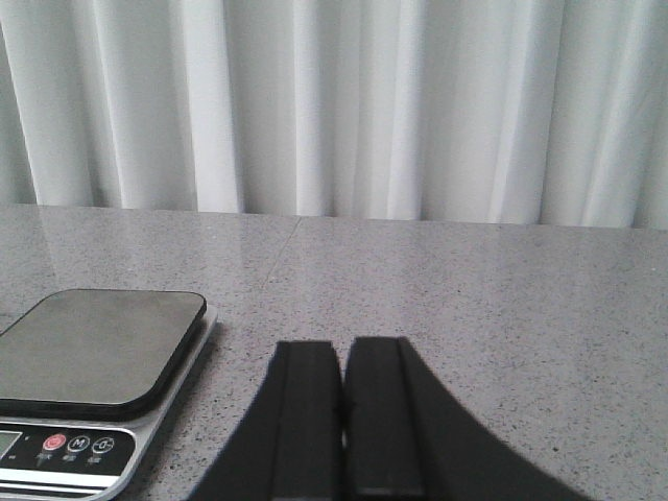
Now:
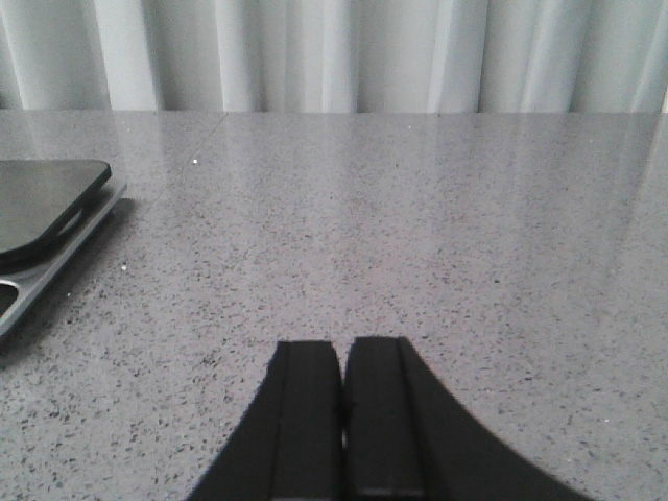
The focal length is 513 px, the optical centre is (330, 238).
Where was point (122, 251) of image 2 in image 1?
[213, 385]
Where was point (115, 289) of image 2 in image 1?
[208, 431]
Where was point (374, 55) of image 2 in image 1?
[438, 168]
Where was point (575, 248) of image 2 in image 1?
[634, 412]
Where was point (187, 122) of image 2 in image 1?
[264, 228]
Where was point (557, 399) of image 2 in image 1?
out of view
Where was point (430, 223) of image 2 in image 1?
[491, 369]
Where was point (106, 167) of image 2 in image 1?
[203, 301]
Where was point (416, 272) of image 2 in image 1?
hidden
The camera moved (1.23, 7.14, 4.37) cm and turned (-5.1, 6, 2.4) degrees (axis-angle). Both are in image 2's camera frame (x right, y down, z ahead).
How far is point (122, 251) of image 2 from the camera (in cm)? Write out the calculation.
In image 1: (213, 385)
Lens distortion: small
Corrected for the turn = (213, 385) rotated by (5.1, -6, -2.4) degrees = (164, 346)
Disparity in y = 346 - 251 = 95 px
Pixels from centre = 346 - 238 = 108 px
Depth = (focal length × move down - pixels from centre × move ahead) / disparity = (513 × 7.14 - 108 × 4.37) / 95 = (3662.82 - 471.96) / 95 = 3190.86 / 95 = 33.6 cm
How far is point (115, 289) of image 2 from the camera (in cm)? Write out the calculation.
In image 1: (208, 431)
Lens distortion: small
Corrected for the turn = (208, 431) rotated by (5.1, -6, -2.4) degrees = (162, 391)
Disparity in y = 391 - 289 = 102 px
Pixels from centre = 391 - 238 = 153 px
Depth = (focal length × move down - pixels from centre × move ahead) / disparity = (513 × 7.14 - 153 × 4.37) / 102 = (3662.82 - 668.61) / 102 = 2994.21 / 102 = 29.4 cm
